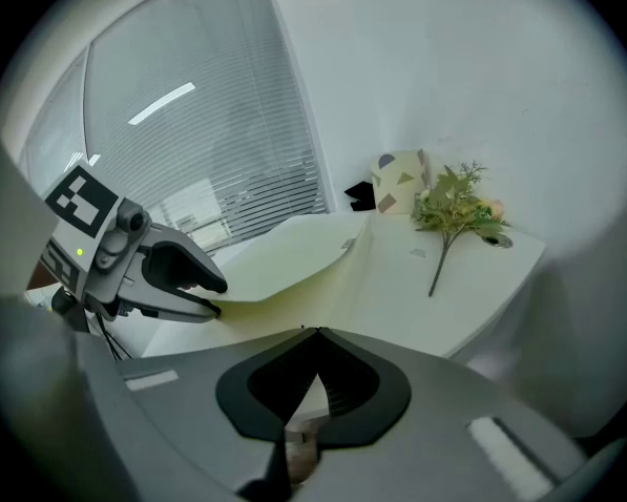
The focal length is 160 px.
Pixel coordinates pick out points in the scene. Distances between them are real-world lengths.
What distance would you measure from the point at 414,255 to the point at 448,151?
340 mm

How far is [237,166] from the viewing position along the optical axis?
1.764 feet

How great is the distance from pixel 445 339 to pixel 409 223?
316 millimetres

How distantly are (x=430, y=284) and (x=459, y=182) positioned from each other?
210 mm

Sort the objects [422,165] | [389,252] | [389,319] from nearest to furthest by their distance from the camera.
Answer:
[389,319] → [389,252] → [422,165]

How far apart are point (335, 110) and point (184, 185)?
2.155ft

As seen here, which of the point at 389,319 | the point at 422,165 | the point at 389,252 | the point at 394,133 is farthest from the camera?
the point at 394,133

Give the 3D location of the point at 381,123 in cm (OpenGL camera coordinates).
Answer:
(26.9, 51.6, -50.3)

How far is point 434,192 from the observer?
272 mm

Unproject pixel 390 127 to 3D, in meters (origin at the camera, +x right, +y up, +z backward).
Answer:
(0.287, 0.473, -0.475)

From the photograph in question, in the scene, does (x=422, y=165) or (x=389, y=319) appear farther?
(x=422, y=165)

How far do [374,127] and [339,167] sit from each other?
8.96 inches

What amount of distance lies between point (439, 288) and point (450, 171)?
0.22 metres

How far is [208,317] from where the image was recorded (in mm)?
139

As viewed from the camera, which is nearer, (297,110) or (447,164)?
(447,164)

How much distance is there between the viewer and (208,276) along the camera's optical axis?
166 mm

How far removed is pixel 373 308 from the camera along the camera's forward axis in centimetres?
18.8

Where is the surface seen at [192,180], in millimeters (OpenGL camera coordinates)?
(-483, 282, -519)

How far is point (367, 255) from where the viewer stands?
288mm

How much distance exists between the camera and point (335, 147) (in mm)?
533

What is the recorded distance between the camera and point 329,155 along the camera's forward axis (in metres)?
0.54

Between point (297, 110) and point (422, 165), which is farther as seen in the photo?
point (297, 110)

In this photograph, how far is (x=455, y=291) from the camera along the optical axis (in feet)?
0.52
